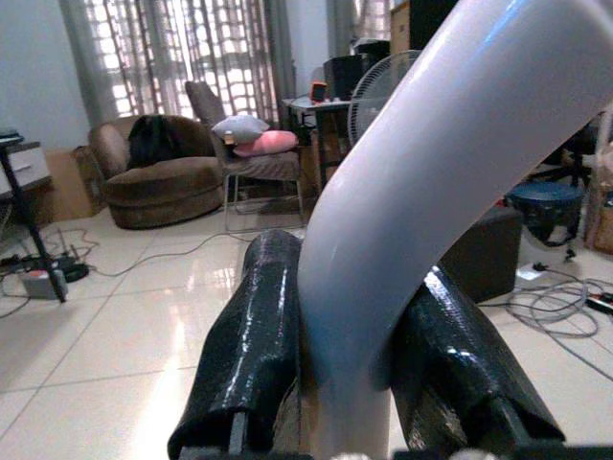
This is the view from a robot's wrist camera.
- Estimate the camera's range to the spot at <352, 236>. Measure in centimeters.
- 6.2 cm
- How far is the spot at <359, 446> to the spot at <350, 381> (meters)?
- 0.023 m
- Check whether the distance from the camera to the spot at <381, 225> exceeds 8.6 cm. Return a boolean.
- false
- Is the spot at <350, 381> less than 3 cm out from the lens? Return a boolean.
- false
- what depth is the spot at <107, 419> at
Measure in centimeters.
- 92.2 cm
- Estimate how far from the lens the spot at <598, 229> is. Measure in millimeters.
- 1402 mm
